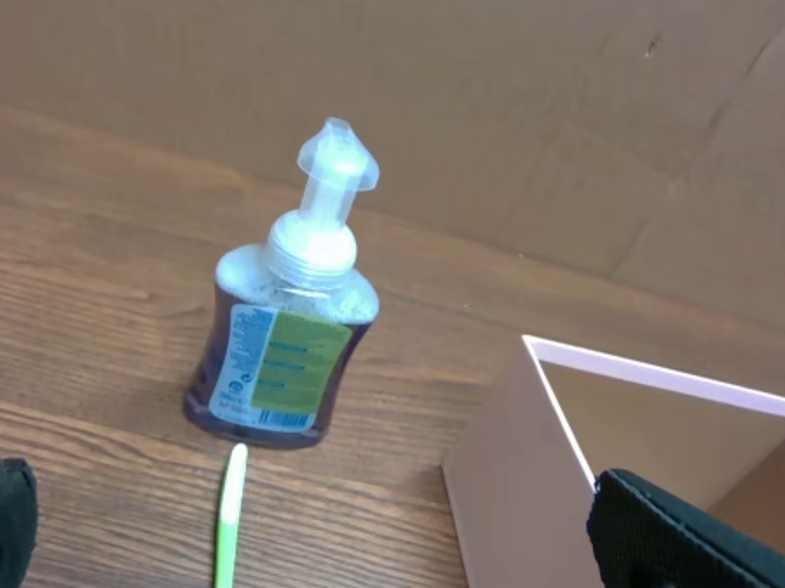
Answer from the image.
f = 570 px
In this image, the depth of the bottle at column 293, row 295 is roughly 25.6 cm.
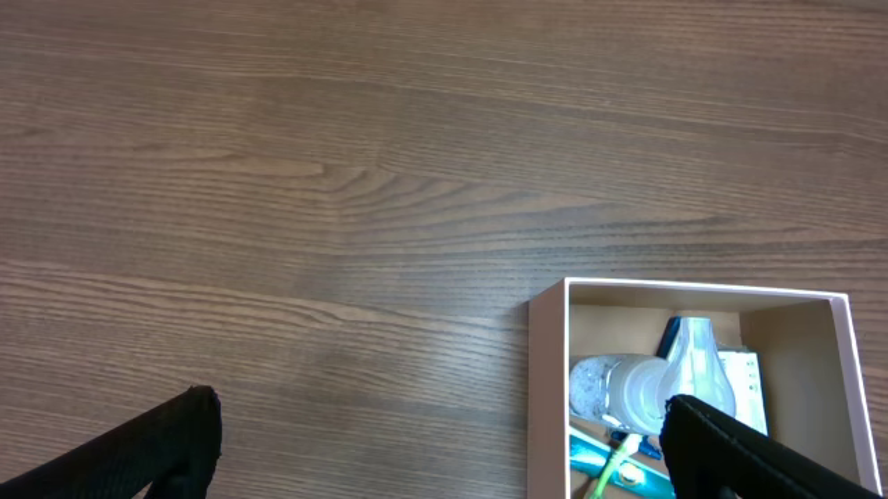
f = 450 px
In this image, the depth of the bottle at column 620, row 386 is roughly 25.4 cm.
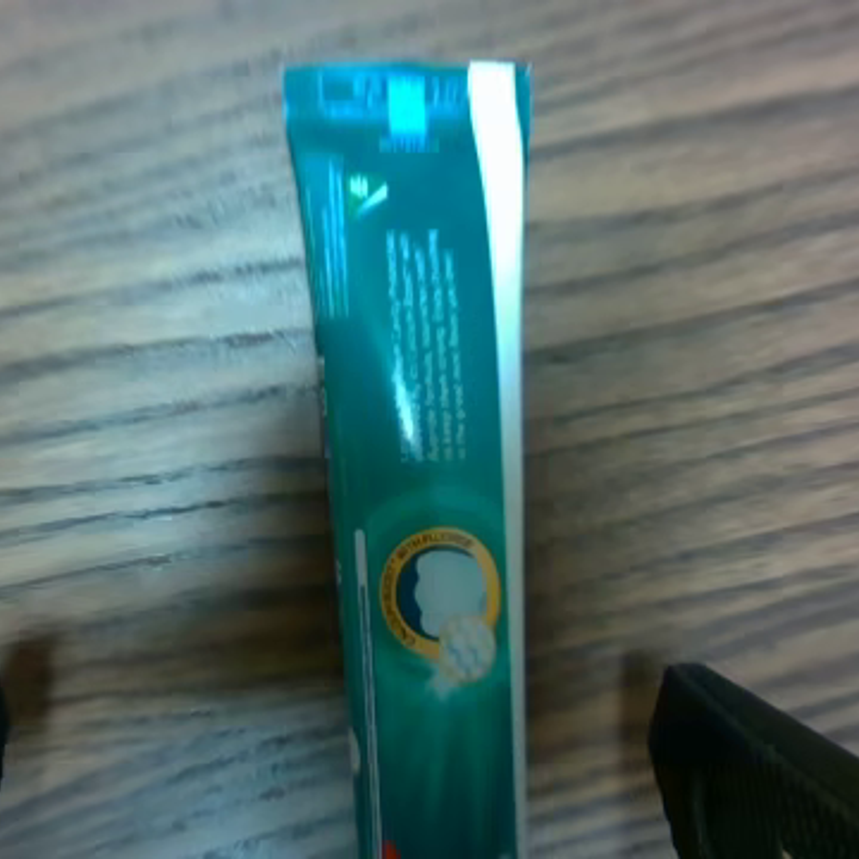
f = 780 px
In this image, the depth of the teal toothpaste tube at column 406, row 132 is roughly 10.2 cm.
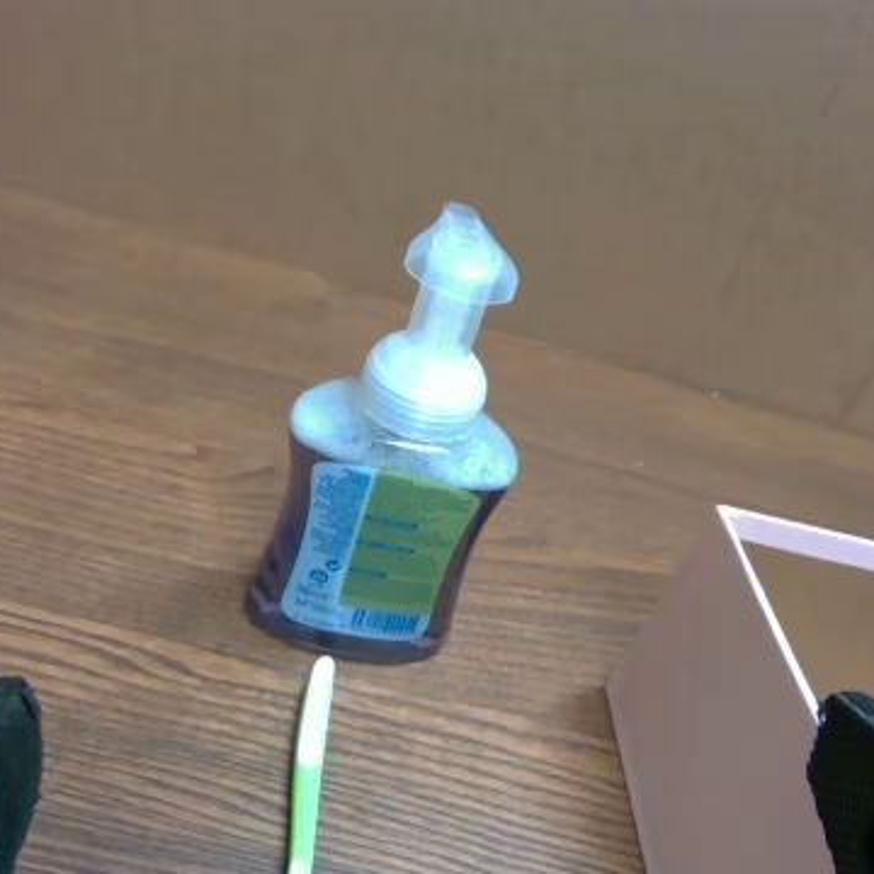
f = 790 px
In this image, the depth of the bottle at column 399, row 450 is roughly 25.6 cm.
